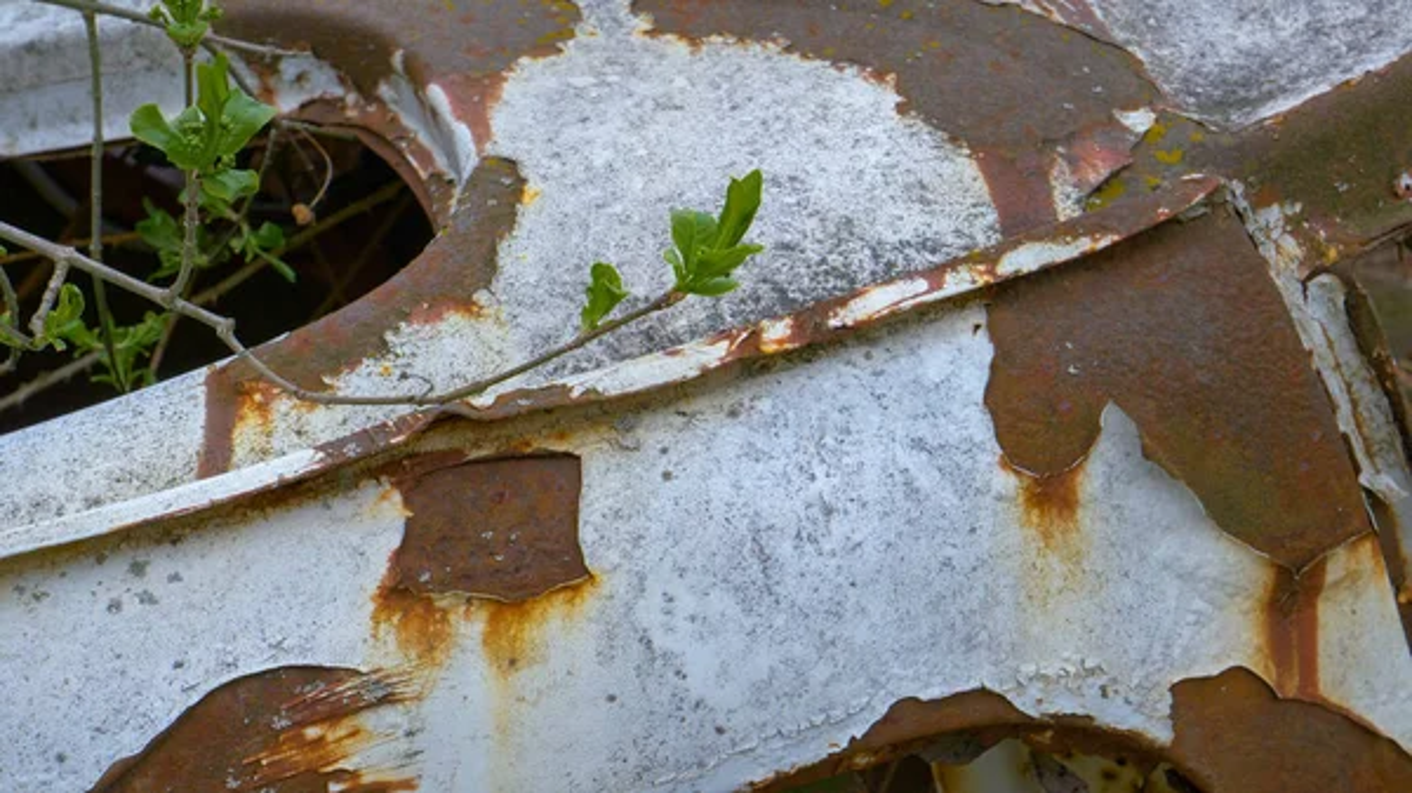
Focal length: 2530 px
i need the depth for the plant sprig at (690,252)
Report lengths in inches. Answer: roughly 47 in
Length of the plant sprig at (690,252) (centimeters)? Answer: roughly 10 cm
